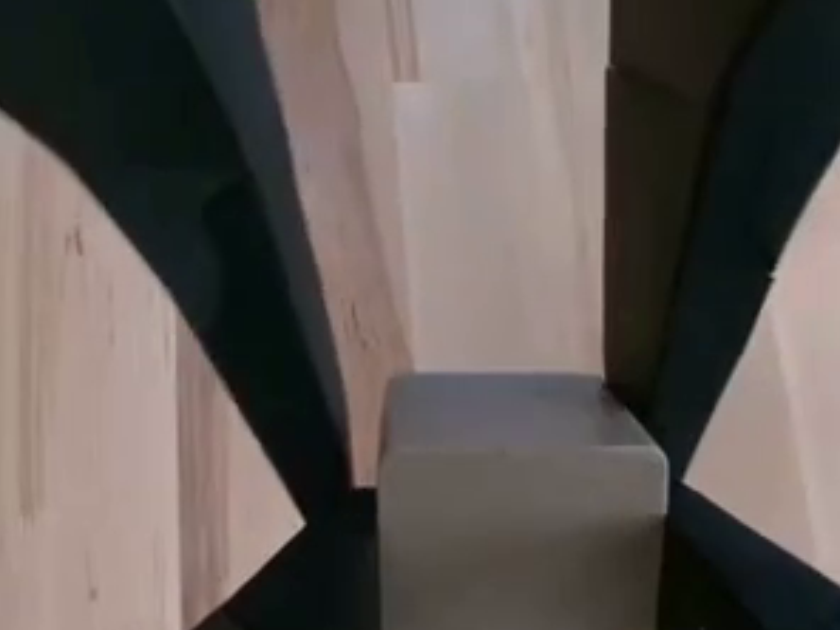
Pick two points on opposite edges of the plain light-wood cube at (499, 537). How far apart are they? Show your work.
True size ≈ 2.9 cm
Endpoints: (378, 537), (659, 537)
Apparent size = 659 − 378 = 281 px
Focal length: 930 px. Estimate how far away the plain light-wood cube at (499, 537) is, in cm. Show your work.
Distance from the camera = focal length × true size ÷ apparent size = 930 × 2.9 ÷ 281 = 9.6 cm
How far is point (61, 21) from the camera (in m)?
0.075
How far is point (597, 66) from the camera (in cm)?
37.5
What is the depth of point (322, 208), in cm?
35.9
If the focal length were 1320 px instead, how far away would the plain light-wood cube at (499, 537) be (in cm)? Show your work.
Distance from the camera = focal length × true size ÷ apparent size = 1320 × 2.9 ÷ 281 = 13.6 cm
